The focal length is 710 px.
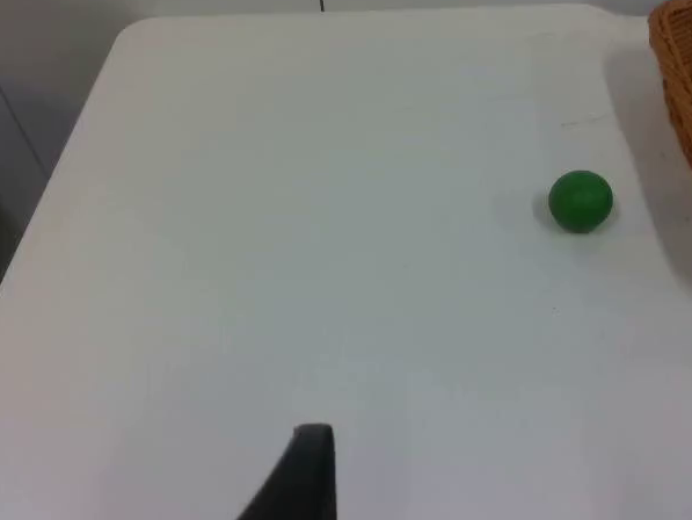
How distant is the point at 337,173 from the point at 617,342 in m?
0.25

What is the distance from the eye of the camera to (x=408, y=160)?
588 millimetres

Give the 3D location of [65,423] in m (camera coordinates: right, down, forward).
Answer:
(-0.172, 0.100, 0.441)

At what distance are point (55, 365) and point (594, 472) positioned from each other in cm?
34.2

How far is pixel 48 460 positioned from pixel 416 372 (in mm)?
228

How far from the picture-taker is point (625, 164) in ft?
1.87

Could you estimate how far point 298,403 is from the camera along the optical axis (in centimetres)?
44.1

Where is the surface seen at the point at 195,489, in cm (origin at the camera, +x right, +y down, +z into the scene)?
(-8.6, 13.1, 40.7)

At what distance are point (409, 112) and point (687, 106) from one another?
221 millimetres

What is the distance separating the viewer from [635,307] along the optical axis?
1.564 feet

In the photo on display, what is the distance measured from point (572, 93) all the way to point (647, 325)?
0.833 ft

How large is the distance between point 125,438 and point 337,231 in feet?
0.69

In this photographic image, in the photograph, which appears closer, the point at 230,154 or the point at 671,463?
the point at 671,463

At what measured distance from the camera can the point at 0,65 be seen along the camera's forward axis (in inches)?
32.06

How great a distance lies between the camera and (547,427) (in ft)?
1.38

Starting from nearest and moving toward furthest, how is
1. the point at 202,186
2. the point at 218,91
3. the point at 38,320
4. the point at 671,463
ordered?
the point at 671,463, the point at 38,320, the point at 202,186, the point at 218,91

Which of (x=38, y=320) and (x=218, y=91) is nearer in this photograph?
(x=38, y=320)

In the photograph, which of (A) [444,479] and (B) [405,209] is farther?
(B) [405,209]

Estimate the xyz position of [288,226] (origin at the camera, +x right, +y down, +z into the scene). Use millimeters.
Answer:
(-44, -25, 545)

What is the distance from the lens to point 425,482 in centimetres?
40.3

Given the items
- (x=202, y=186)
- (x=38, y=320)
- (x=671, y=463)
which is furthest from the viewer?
(x=202, y=186)

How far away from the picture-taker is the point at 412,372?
0.45 m

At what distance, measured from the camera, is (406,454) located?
41.5 centimetres
